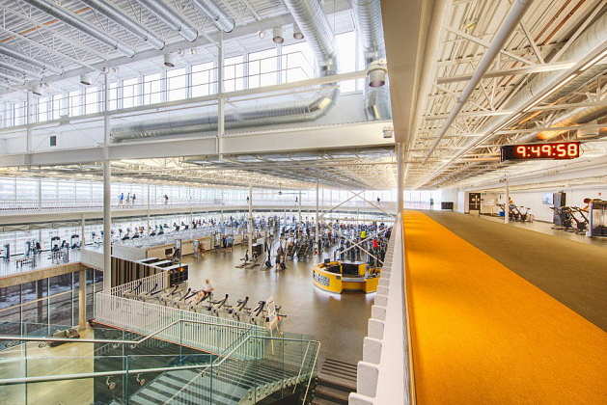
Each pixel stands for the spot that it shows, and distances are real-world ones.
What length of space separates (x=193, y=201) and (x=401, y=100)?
26580 mm

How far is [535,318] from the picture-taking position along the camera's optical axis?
190 cm

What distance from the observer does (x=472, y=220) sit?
1302 centimetres

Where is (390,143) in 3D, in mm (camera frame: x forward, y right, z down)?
(5766, 1923, -1314)

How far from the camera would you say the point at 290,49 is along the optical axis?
11039 mm

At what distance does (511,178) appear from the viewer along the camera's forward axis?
13.3 meters

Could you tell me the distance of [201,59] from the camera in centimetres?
1205

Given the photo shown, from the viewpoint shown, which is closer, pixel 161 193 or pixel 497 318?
pixel 497 318

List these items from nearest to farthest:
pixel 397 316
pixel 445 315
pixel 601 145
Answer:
pixel 397 316
pixel 445 315
pixel 601 145

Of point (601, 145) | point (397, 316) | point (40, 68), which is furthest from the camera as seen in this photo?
point (40, 68)

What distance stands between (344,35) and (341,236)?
16.2 metres

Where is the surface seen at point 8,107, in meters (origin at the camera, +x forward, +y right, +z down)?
(16.25, -18.43, -5.93)

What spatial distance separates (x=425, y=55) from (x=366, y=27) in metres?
3.85

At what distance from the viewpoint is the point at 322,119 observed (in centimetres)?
813

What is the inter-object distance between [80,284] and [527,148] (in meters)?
15.5

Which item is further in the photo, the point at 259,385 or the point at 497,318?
the point at 259,385

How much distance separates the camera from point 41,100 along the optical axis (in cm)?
1573

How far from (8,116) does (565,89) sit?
1003 inches

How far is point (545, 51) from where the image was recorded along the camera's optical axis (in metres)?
3.76

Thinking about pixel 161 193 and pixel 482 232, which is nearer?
pixel 482 232

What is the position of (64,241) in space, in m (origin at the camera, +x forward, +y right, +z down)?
(16.75, -15.40, 2.51)

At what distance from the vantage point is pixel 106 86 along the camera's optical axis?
7.87m

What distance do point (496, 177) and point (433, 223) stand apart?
8900 millimetres
